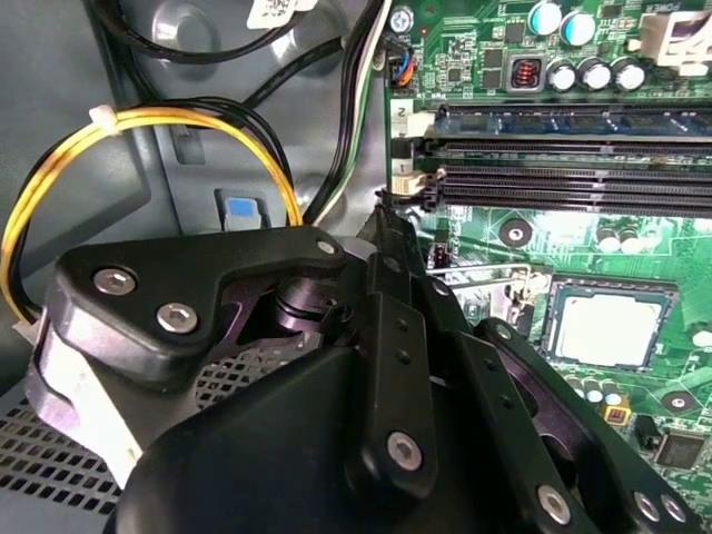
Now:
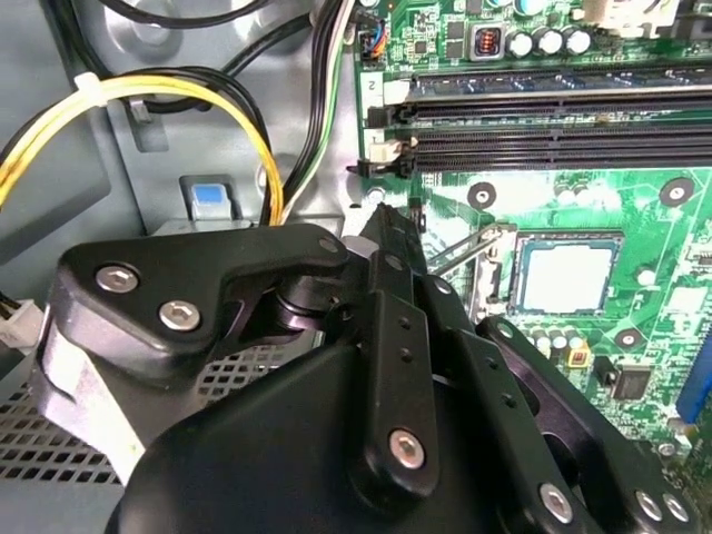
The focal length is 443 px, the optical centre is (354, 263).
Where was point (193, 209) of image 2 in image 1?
[225, 221]
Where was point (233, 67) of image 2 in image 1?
[265, 88]
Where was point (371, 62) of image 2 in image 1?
[400, 89]
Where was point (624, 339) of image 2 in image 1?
[673, 402]
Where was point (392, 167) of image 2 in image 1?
[416, 199]
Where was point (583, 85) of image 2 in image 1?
[629, 128]
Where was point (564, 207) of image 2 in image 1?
[608, 253]
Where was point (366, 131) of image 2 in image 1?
[393, 160]
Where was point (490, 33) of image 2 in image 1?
[529, 64]
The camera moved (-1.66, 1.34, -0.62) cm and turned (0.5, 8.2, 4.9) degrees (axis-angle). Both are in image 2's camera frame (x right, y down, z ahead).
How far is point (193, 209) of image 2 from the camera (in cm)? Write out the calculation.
In image 1: (225, 221)
Lens distortion: small
With the camera's turn undone = (225, 221) rotated by (-0.5, -8.2, -4.9) degrees = (150, 237)
Disparity in x = 150 - 193 = -43 px
Pixels from centre = 150 - 354 = -204 px
Depth = (focal length * move right - pixels from centre * move ahead) / disparity = (443 * (-1.66) - (-204) * (-0.62)) / (-43) = (-735.38 - 126.48) / (-43) = -861.86 / (-43) = 20.0 cm
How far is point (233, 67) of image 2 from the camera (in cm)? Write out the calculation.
In image 1: (265, 88)
Lens distortion: small
With the camera's turn undone = (265, 88) rotated by (-0.5, -8.2, -4.9) degrees = (182, 96)
Disparity in x = 182 - 233 = -51 px
Pixels from centre = 182 - 354 = -172 px
Depth = (focal length * move right - pixels from centre * move ahead) / disparity = (443 * (-1.66) - (-172) * (-0.62)) / (-51) = (-735.38 - 106.64) / (-51) = -842.02 / (-51) = 16.5 cm
